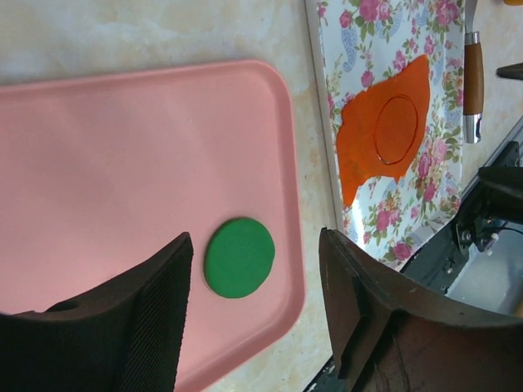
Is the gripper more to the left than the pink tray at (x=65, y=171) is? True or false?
False

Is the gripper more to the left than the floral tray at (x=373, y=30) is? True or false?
True

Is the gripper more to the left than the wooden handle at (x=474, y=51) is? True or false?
True

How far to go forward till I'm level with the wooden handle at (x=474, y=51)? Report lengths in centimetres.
28.8 cm

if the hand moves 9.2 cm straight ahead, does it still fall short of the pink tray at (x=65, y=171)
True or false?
False

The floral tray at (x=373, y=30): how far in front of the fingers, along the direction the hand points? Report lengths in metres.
0.222 m

